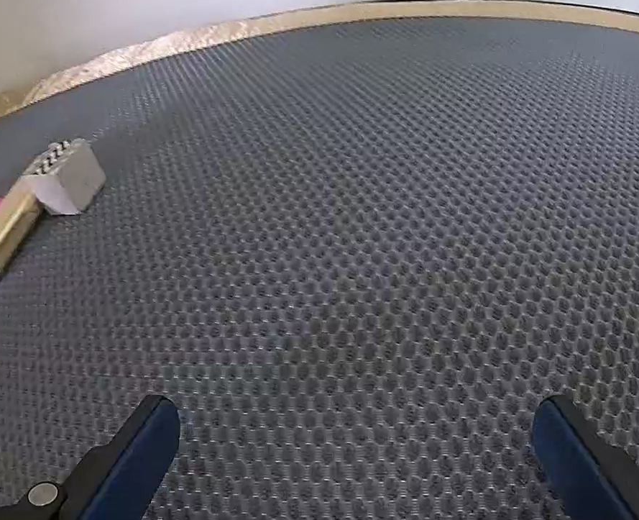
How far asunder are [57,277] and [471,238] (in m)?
0.196

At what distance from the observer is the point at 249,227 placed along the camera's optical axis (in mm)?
193

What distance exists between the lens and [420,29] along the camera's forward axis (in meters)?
0.297

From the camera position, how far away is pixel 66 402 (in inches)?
5.95

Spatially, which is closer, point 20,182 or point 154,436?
point 154,436

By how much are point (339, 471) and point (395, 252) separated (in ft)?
0.279

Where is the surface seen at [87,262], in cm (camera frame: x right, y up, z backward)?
(-11.6, -0.1, -19.8)

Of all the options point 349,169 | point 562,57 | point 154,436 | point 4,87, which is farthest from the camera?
point 4,87

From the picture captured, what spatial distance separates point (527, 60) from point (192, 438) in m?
0.292

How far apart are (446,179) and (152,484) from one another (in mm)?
166

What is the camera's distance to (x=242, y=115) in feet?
0.831

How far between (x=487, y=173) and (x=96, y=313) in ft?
0.615

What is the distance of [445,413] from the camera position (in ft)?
0.419

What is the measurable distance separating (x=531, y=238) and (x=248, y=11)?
0.361m

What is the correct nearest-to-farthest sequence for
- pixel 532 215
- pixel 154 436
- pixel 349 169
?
pixel 154 436 < pixel 532 215 < pixel 349 169

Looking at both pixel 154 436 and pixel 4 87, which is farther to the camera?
pixel 4 87

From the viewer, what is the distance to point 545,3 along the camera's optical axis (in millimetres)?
312

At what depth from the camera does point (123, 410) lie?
0.479 ft

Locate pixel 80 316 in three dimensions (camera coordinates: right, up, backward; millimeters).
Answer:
(-108, -25, -177)

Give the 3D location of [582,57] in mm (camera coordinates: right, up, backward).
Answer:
(185, 148, -252)

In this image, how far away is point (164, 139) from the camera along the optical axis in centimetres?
25.4

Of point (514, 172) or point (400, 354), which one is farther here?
point (514, 172)

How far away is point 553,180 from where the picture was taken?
0.181 meters
